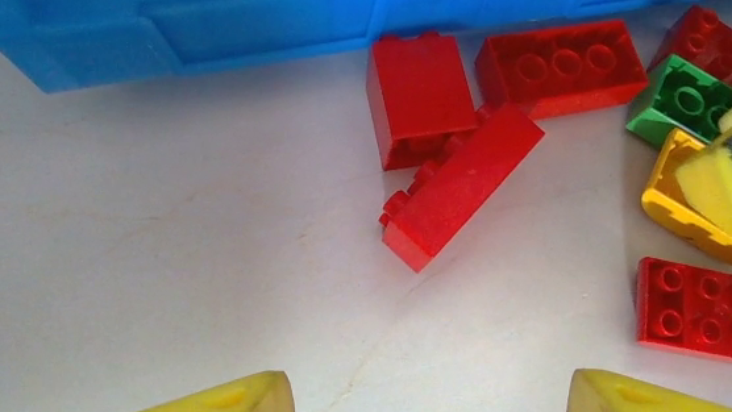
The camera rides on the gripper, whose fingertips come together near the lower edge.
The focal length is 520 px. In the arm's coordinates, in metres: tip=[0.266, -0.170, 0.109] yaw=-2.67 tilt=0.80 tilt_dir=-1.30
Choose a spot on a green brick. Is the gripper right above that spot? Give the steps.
Green brick: pixel (686, 99)
Going straight down, the gripper lands at: (376, 390)
Gap right in the image ≈ 0.126 m
Gap up in the image ≈ 0.115 m
Image right, in the arm's axes = (cos(yaw), sin(yaw)) = (cos(-2.67), sin(-2.67)) = (-0.891, -0.454)
Image up, in the arm's axes = (-sin(yaw), cos(yaw)) = (0.454, -0.891)
Move = gap right × image right + gap up × image up = 0.126 × (-0.891, -0.454) + 0.115 × (0.454, -0.891) = (-0.060, -0.160) m
Goal = tip + move = (0.266, -0.170) + (-0.060, -0.160) = (0.206, -0.330) m
Distance to move = √((-0.060)² + (-0.160)²) = 0.171 m
Lined up (within 0.02 m)? 0.171 ≥ 0.02, so no
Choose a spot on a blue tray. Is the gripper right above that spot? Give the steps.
Blue tray: pixel (86, 20)
Going straight down, the gripper lands at: (376, 390)
Gap right in the image ≈ -0.088 m
Gap up in the image ≈ 0.096 m
Image right, in the arm's axes = (cos(yaw), sin(yaw)) = (cos(-2.67), sin(-2.67)) = (-0.891, -0.454)
Image up, in the arm's axes = (-sin(yaw), cos(yaw)) = (0.454, -0.891)
Move = gap right × image right + gap up × image up = -0.088 × (-0.891, -0.454) + 0.096 × (0.454, -0.891) = (0.122, -0.046) m
Goal = tip + move = (0.266, -0.170) + (0.122, -0.046) = (0.388, -0.216) m
Distance to move = √(0.122² + (-0.046)²) = 0.130 m
Lined up (within 0.02 m)? 0.130 ≥ 0.02, so no
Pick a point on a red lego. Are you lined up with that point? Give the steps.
Red lego: pixel (423, 217)
Going straight down, the gripper lands at: (376, 390)
Gap right in the image ≈ 0.011 m
Gap up in the image ≈ 0.054 m
Image right, in the arm's axes = (cos(yaw), sin(yaw)) = (cos(-2.67), sin(-2.67)) = (-0.891, -0.454)
Image up, in the arm's axes = (-sin(yaw), cos(yaw)) = (0.454, -0.891)
Move = gap right × image right + gap up × image up = 0.011 × (-0.891, -0.454) + 0.054 × (0.454, -0.891) = (0.015, -0.053) m
Goal = tip + move = (0.266, -0.170) + (0.015, -0.053) = (0.281, -0.223) m
Distance to move = √(0.015² + (-0.053)²) = 0.055 m
Lined up (within 0.02 m)? 0.055 ≥ 0.02, so no
